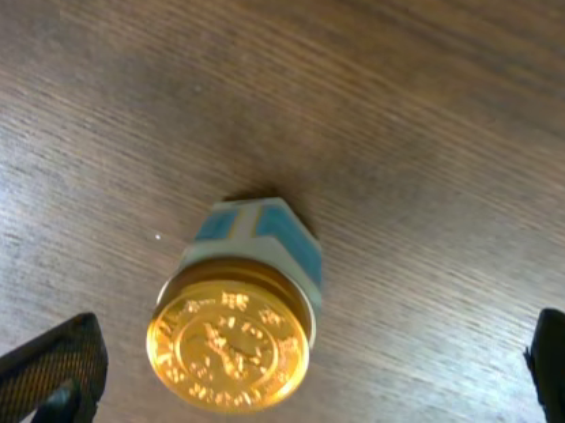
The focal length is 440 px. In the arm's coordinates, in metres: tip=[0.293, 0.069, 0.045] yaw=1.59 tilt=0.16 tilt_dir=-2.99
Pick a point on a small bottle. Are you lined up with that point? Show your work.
Small bottle: pixel (232, 325)
Going straight down, the gripper lands at: (319, 299)
Offset right in the picture: about -0.020 m
Offset up in the picture: about -0.001 m
Picture right, in the arm's axes = (cos(yaw), sin(yaw)) = (cos(1.59), sin(1.59)) = (-0.019, 1.000)
Picture up, in the arm's axes = (-sin(yaw), cos(yaw)) = (-1.000, -0.019)
Move = offset right * picture right + offset up * picture up = -0.020 * (-0.019, 1.000) + (-0.001) * (-1.000, -0.019) = (0.001, -0.020) m
Target = tip + move = (0.293, 0.069) + (0.001, -0.020) = (0.294, 0.049) m
Length of the move = sqrt(0.001^2 + (-0.020)^2) = 0.02002 m
Lined up (within 0.02 m)? 0.02002 >= 0.02, so no
